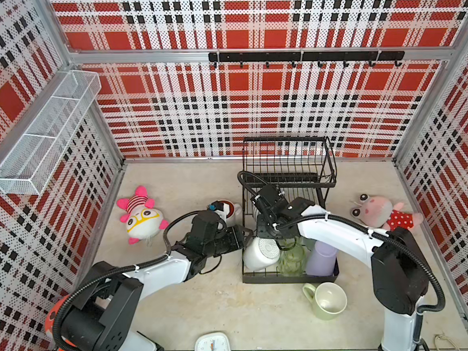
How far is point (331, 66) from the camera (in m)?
0.97
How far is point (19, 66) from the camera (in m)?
0.74
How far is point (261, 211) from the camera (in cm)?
72.4
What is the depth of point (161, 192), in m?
1.12
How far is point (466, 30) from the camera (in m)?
0.85
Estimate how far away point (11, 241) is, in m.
0.71
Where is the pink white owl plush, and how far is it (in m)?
(144, 222), 0.955 m
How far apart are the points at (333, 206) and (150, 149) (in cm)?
78.8
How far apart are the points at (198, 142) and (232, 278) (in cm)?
59.5
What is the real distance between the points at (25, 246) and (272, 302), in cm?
67.7
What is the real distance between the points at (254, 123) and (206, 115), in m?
0.19
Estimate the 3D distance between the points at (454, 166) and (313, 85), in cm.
52.8
